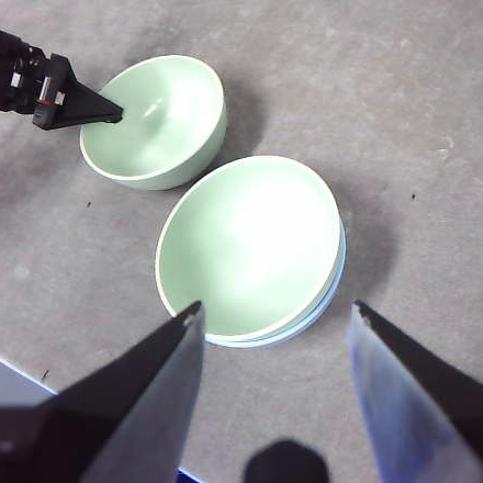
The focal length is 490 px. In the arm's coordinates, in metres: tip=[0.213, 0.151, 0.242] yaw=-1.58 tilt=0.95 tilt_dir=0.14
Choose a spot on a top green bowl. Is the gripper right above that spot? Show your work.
Top green bowl: at (168, 136)
Spot straight below the gripper: (349, 442)
Error right in the picture: about -0.156 m
Error up in the picture: about 0.277 m
Picture right, in the arm's axes = (cos(yaw), sin(yaw)) = (cos(-1.58), sin(-1.58)) = (-0.009, -1.000)
Picture up, in the arm's axes = (-sin(yaw), cos(yaw)) = (1.000, -0.009)
Move = error right * picture right + error up * picture up = -0.156 * (-0.009, -1.000) + 0.277 * (1.000, -0.009) = (0.278, 0.154) m
New position = tip + move = (0.213, 0.151) + (0.278, 0.154) = (0.491, 0.305) m
Length of the move = sqrt(0.278^2 + 0.154^2) = 0.318 m
Lined up (within 0.02 m)? 0.318 >= 0.02, so no
